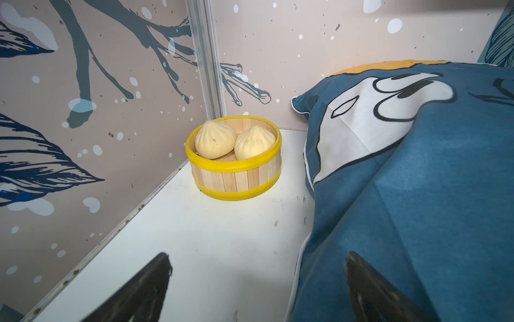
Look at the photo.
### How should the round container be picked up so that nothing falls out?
Keep it level and grip it gently.

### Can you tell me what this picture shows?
A yellow-rimmed bamboo steamer holding two pale buns sits on a white surface in the corner, beside a large blue fabric item with a white patch, with patterned walls behind and dark gripper fingers in front.

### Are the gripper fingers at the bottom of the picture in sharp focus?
No, they look blurry.

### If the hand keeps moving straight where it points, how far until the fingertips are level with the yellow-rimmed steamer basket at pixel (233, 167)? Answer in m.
0.155 m

